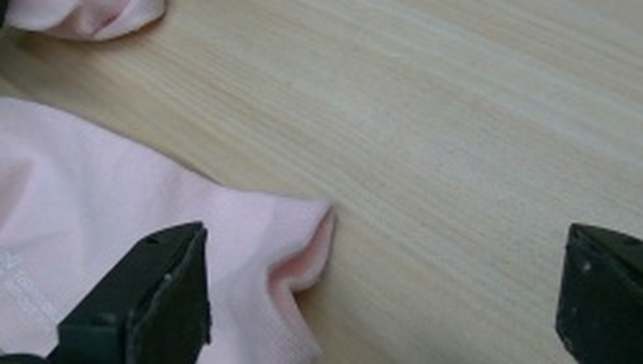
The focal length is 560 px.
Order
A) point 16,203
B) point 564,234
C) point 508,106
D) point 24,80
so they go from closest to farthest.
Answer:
1. point 564,234
2. point 508,106
3. point 16,203
4. point 24,80

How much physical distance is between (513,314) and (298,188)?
0.250 ft

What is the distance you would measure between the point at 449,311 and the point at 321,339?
0.121ft

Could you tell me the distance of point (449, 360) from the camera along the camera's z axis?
14.3 cm

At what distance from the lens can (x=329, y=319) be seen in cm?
15.7

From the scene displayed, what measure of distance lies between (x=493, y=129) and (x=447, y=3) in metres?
0.054

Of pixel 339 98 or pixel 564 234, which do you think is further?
pixel 339 98

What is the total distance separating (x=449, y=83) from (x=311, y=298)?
0.082 metres

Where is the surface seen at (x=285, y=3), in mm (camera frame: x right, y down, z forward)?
(-14, -68, 220)

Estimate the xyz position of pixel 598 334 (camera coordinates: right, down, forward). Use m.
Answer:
(0.043, 0.024, 0.084)

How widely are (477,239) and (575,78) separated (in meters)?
0.060

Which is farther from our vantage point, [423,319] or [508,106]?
[508,106]

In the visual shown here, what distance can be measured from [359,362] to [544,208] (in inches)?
2.63

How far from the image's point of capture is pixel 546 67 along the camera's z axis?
0.572 ft

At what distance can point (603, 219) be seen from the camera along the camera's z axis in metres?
0.148

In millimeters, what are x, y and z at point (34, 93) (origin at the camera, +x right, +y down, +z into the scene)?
(-120, -37, 240)

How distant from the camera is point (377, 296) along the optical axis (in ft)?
0.513

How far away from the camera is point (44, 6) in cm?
20.4

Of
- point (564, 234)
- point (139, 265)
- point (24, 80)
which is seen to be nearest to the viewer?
point (139, 265)

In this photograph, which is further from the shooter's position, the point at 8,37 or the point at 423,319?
the point at 8,37

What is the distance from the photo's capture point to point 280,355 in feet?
0.462

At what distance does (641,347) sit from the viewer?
0.073 m

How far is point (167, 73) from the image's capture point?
0.222 metres
